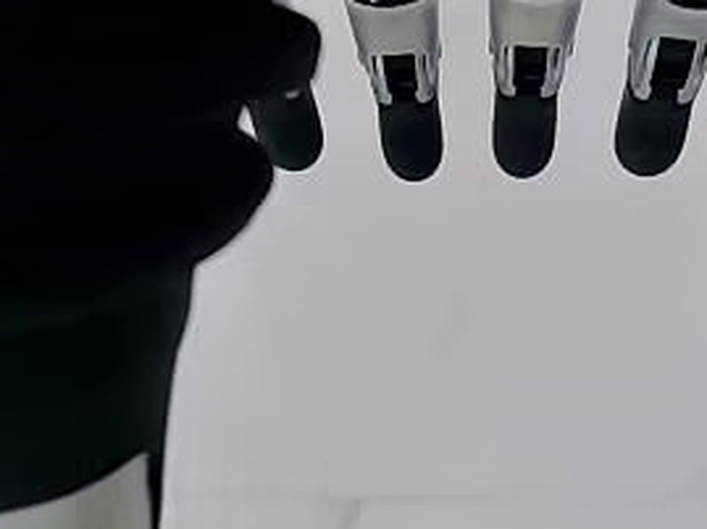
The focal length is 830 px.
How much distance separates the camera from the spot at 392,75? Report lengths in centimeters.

17.2 centimeters.

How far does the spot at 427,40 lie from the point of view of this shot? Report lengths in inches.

6.5 inches.

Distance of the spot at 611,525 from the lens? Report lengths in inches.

20.3 inches.

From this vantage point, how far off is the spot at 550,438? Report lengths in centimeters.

52.7 centimeters.

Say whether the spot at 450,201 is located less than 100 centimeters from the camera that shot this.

Yes.

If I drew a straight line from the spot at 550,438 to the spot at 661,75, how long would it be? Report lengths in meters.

0.405 meters.

